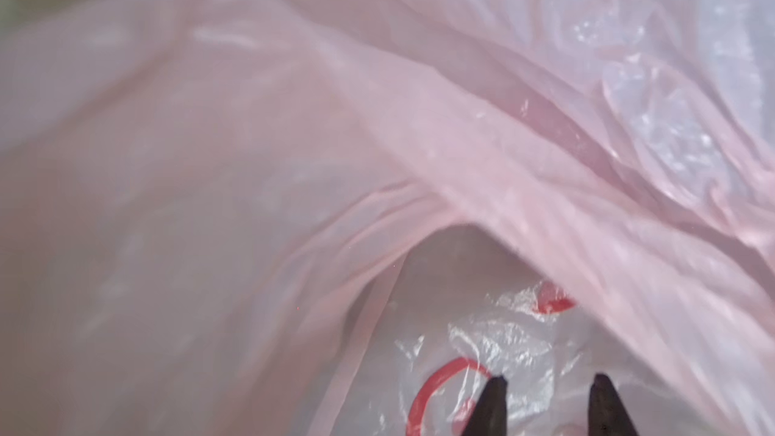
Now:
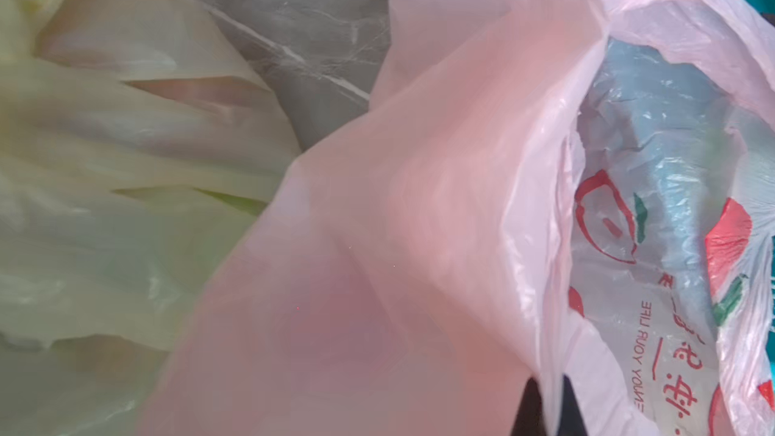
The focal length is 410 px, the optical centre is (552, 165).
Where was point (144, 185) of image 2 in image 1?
out of view
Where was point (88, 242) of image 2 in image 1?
out of view
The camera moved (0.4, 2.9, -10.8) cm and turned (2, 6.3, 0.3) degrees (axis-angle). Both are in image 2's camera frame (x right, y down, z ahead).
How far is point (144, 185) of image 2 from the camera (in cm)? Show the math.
Match in image 1: out of view, so can't triangulate
Depth ~ 17.8 cm
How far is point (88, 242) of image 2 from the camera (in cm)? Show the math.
Match in image 1: out of view, so can't triangulate
Depth ~ 15.6 cm
